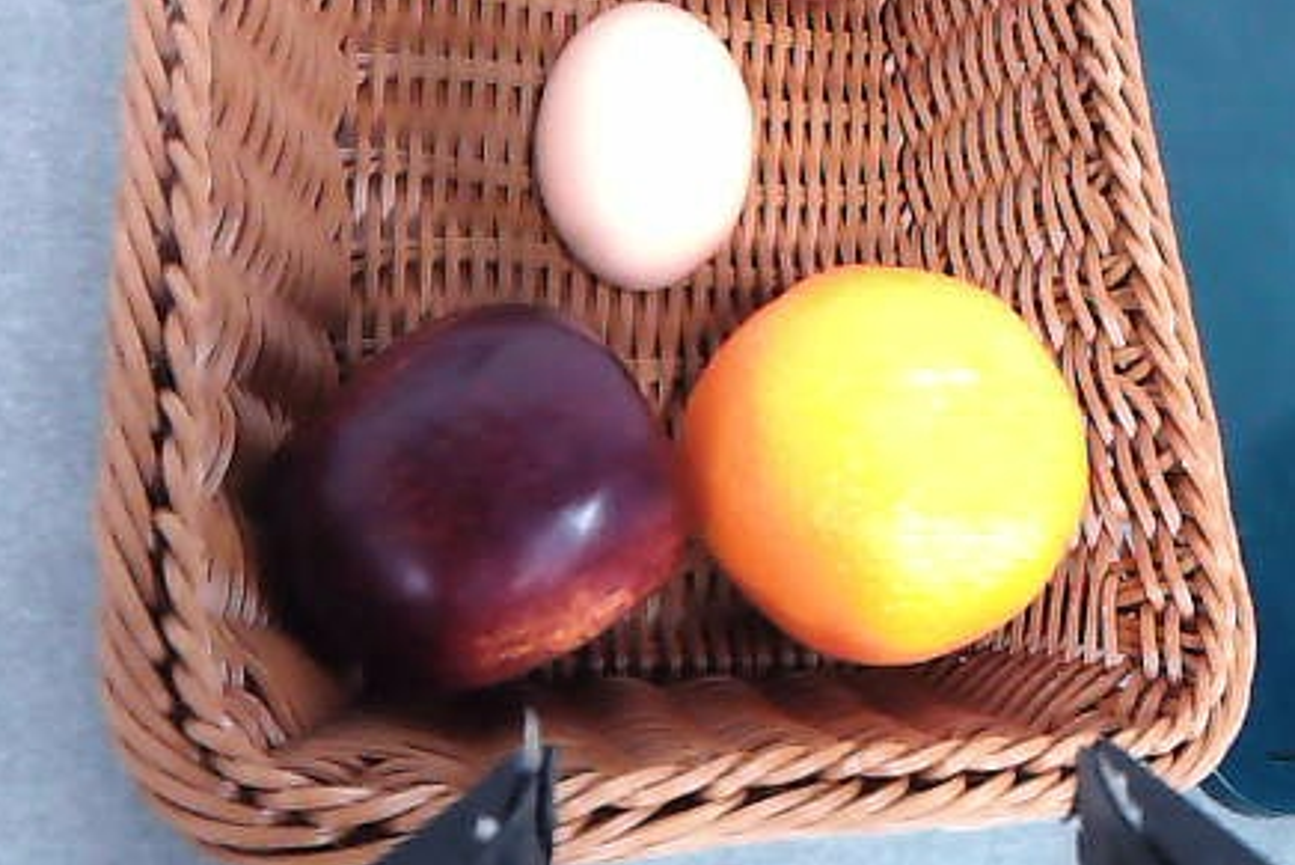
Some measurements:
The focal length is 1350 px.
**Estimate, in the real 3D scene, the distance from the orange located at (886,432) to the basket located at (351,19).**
6.1 inches.

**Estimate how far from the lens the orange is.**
9.4 inches.

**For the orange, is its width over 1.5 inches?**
Yes.

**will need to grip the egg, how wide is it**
1.7 inches.

